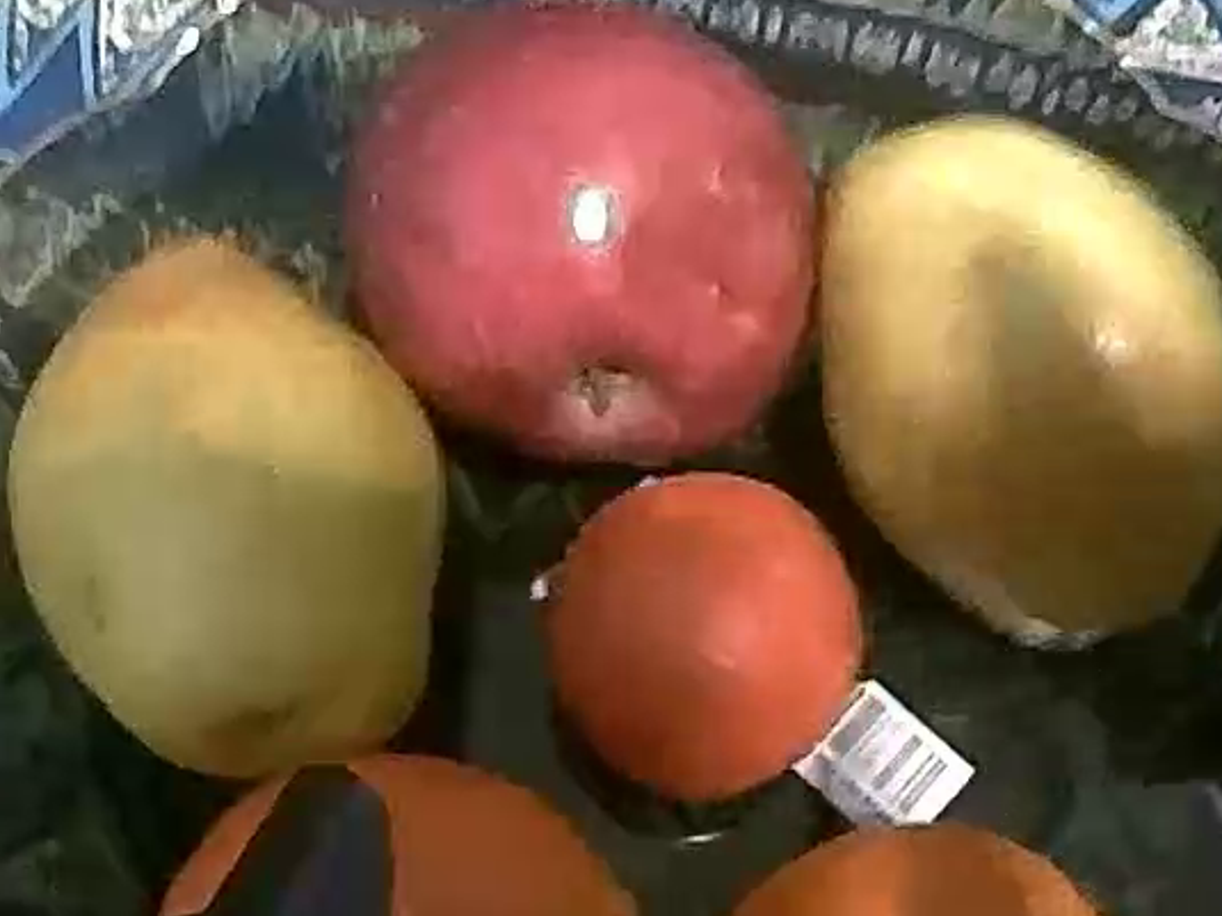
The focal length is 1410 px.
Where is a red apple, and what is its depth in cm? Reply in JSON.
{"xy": [583, 229], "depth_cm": 18.6}
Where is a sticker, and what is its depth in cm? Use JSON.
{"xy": [889, 757], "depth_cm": 22.3}
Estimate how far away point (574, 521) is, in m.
0.231
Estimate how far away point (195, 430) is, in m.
0.167
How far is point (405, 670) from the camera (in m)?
0.182
